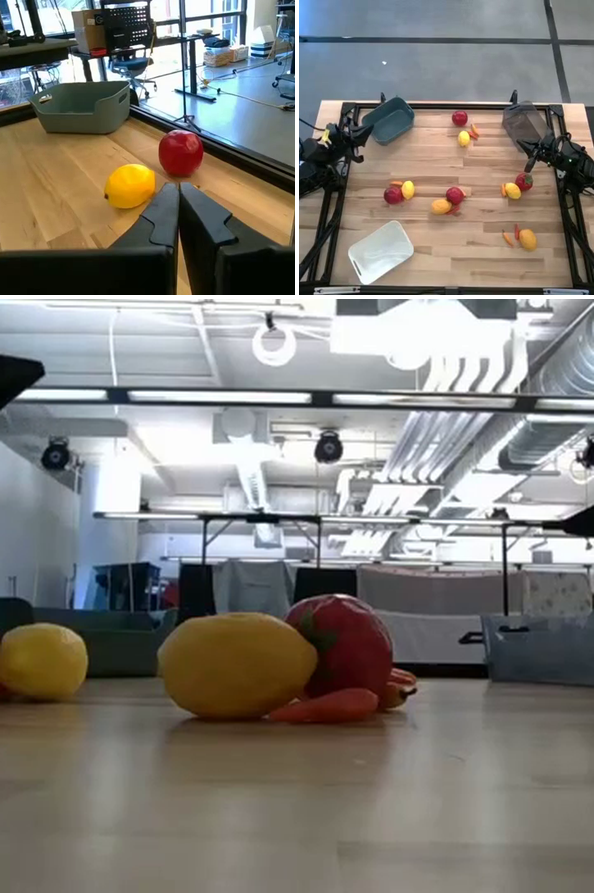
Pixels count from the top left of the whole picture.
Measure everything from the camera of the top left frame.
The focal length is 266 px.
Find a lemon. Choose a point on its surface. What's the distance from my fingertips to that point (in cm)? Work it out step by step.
Where the fingertips would meet: at (182, 192), depth ≈ 10.9 cm
Lemon: at (130, 185), depth ≈ 31.7 cm
Forward = object depth - fingertip depth = 31.7 - 10.9 = 20.8 cm
Right of the fingertips ≈ -4.2 cm
Down from the fingertips ≈ 2.7 cm
Straight-line distance = √(forward² + right² + down²) = √(20.8² + (-4.2)² + 2.7²) = 21.4 cm
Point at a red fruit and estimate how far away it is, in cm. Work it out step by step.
Position in the image: (182, 152)
Edges: (181, 129), (181, 177)
Apparent size = 177 - 129 = 48 px
Physical size ≈ 6.9 cm
Depth = focal length · physical size / apparent size = 266 · 6.9 / 48 = 38.2 cm
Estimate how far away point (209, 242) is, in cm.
6.5
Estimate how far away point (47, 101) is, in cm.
62.6
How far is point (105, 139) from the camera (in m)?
0.53
